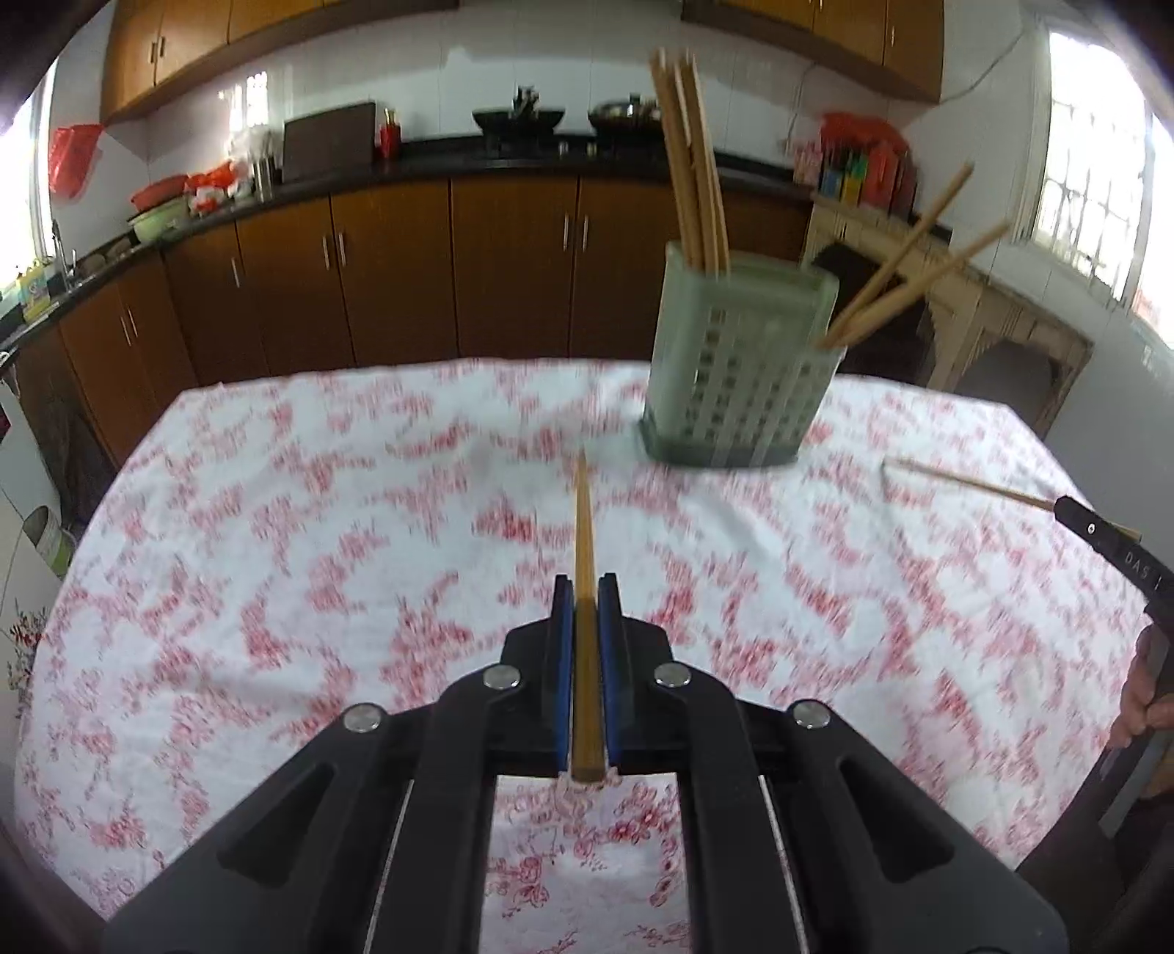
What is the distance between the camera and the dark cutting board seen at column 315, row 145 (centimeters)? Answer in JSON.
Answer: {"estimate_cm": 117.6}
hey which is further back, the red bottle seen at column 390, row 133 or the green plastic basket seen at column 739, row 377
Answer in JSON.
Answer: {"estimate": "red bottle"}
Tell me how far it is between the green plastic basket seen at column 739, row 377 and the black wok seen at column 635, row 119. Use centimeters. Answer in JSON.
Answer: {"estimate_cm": 138.3}
